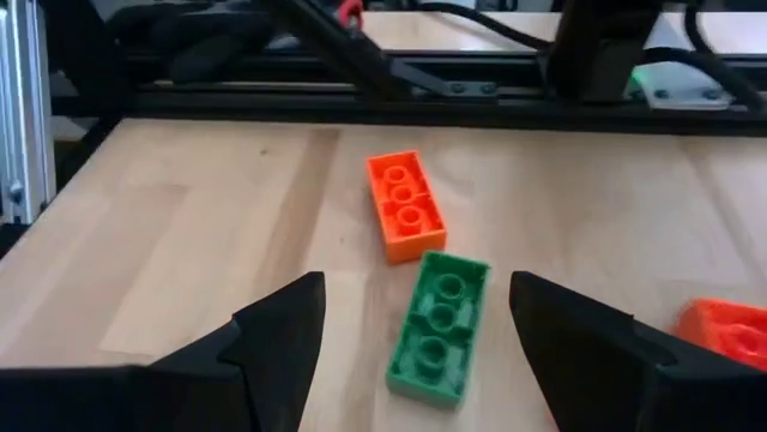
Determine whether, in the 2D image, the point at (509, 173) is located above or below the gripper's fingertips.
above
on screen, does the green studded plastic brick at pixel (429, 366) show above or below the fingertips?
below
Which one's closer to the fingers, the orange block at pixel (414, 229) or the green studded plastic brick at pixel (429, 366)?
the green studded plastic brick
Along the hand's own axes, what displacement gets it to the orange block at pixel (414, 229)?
0.4 cm to the right, 2.1 cm down, 9.4 cm forward
